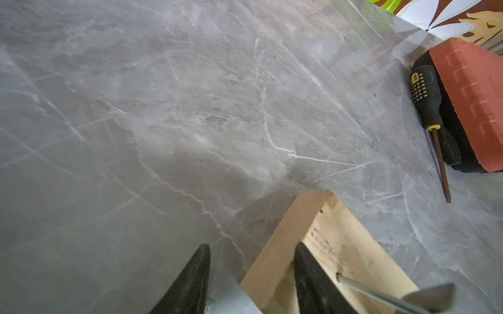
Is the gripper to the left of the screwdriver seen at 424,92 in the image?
yes

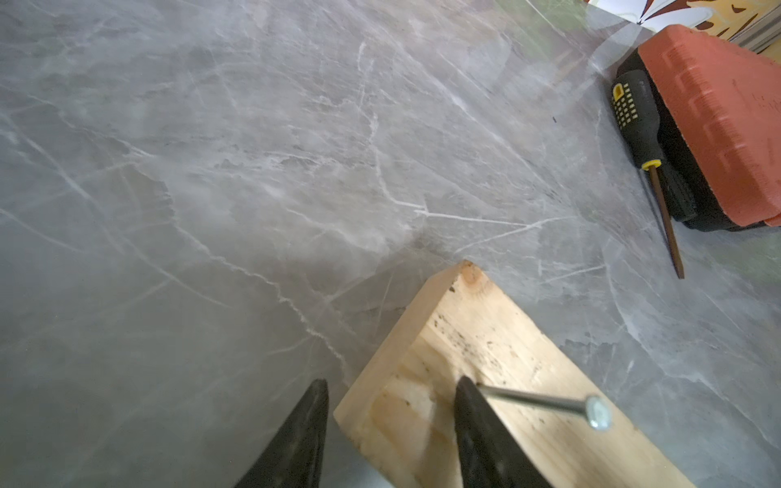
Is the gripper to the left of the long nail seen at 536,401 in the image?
yes

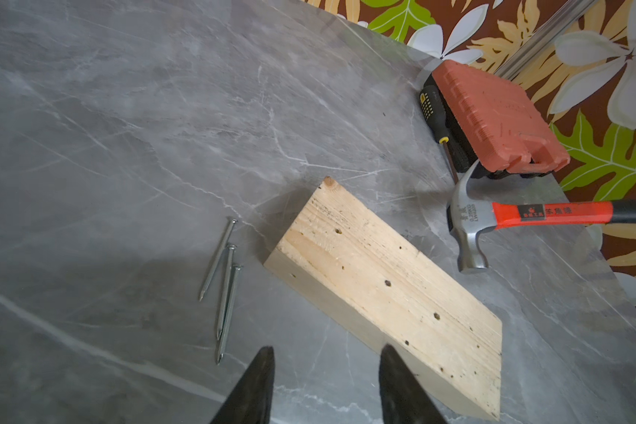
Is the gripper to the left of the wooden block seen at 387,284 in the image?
yes

